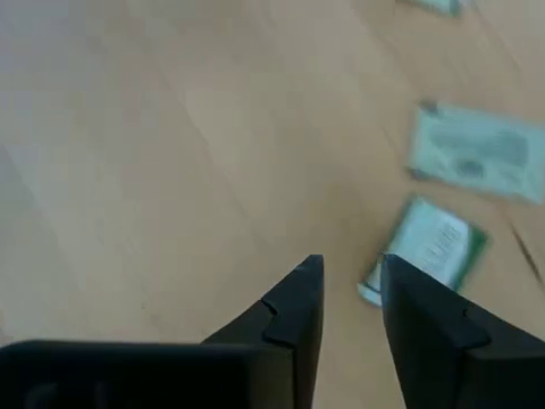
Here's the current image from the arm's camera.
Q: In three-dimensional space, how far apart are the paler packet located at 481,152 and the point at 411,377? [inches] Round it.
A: about 3 inches
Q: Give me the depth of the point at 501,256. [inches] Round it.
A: about 4 inches
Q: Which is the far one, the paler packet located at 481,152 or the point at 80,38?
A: the point at 80,38
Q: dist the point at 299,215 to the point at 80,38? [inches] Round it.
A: about 5 inches
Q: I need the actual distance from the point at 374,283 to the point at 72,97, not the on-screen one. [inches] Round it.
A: about 6 inches
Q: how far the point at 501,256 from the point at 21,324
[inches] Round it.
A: about 7 inches
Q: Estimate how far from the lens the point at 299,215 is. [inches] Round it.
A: about 5 inches
